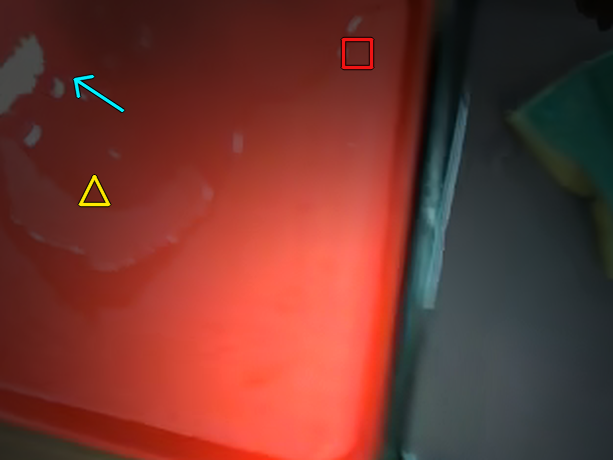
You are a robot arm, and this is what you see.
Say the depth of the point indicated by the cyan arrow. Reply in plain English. Along the camera's viewing axis, the point indicated by the cyan arrow is 0.355 metres out.
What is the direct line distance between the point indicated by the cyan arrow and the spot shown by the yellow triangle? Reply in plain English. The distance of the point indicated by the cyan arrow from the spot shown by the yellow triangle is about 0.066 metres.
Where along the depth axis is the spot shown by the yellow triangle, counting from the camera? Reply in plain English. The camera is separated from the spot shown by the yellow triangle by 0.361 metres.
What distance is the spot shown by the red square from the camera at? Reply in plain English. The distance from the camera to the spot shown by the red square is 0.315 metres.
